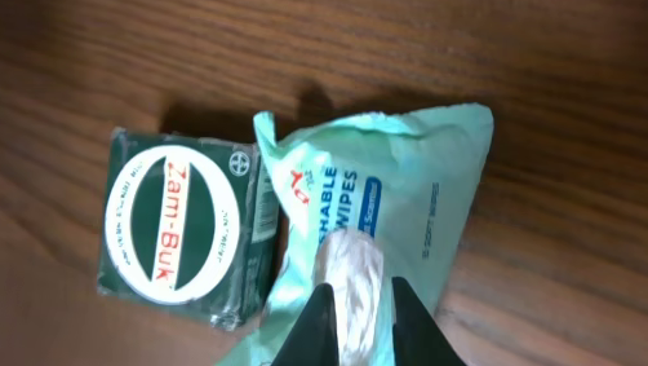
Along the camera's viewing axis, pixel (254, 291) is 6.0 in out.
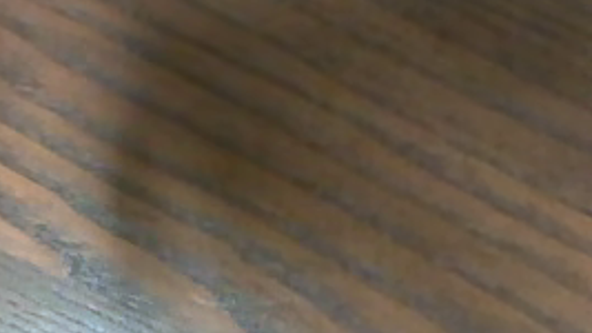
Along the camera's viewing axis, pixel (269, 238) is 7.5 in out.
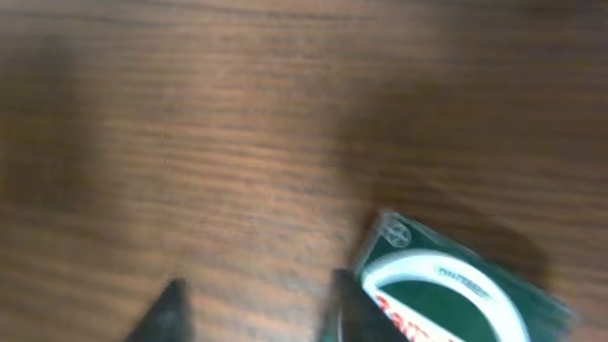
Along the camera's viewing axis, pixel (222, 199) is 8.1 in out.
